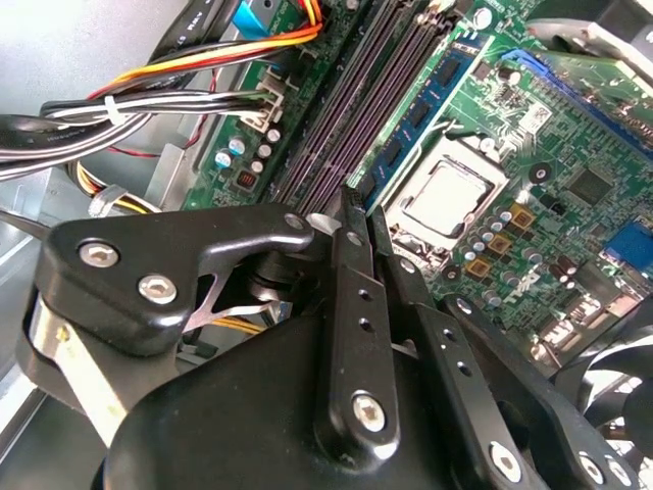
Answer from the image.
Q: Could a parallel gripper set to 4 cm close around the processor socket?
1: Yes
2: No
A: 2
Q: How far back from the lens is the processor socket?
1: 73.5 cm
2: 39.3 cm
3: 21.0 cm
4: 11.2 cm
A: 3
